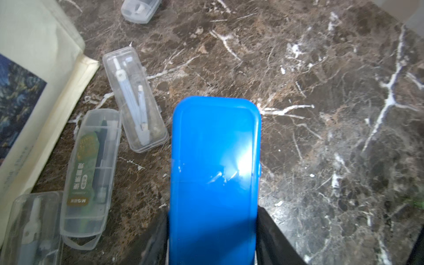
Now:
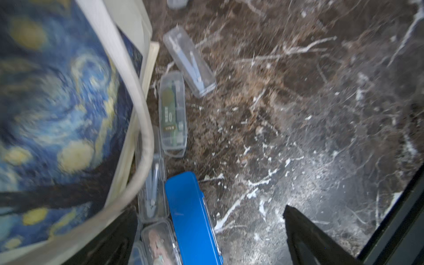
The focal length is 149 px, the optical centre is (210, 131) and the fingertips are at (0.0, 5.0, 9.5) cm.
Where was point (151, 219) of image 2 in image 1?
out of view
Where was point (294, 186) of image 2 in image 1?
out of view
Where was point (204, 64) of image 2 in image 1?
[155, 106]
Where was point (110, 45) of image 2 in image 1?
out of view
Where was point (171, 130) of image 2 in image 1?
[80, 204]
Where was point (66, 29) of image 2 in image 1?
out of view
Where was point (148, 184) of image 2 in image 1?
out of view
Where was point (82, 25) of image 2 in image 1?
out of view
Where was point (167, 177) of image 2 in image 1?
out of view
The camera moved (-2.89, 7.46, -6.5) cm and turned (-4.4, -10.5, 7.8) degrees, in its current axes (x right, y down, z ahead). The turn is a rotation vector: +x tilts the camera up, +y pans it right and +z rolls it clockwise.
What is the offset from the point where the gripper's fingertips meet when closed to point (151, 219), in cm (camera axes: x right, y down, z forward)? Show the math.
Same point in image 1: out of view, so can't triangulate
Depth by eye ≈ 23.1 cm
Right of the camera ≈ -9.1 cm
Down from the camera ≈ 12.8 cm
From the fingertips = (right, down, depth) - fingertips = (-9.1, 12.8, 23.1) - (0.0, 5.0, 9.5) = (-9.1, 7.8, 13.6) cm
Between the fingers? no
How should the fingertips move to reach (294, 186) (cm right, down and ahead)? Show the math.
Same point in image 1: out of view, so can't triangulate
Depth by eye ≈ 21.5 cm
Right of the camera ≈ 12.3 cm
Down from the camera ≈ 7.4 cm
From the fingertips = (right, down, depth) - fingertips = (12.3, 7.4, 21.5) - (0.0, 5.0, 9.5) = (12.3, 2.4, 12.0) cm
Between the fingers? no
